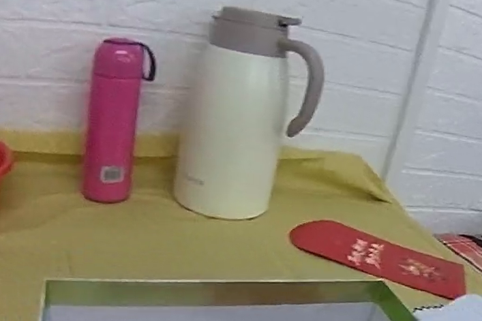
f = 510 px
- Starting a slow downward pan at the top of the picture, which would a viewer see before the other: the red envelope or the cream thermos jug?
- The cream thermos jug.
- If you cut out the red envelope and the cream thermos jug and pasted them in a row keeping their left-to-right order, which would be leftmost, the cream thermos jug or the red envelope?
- The cream thermos jug.
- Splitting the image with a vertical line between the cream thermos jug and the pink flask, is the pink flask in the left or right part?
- Left.
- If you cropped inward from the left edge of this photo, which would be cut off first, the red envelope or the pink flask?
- The pink flask.
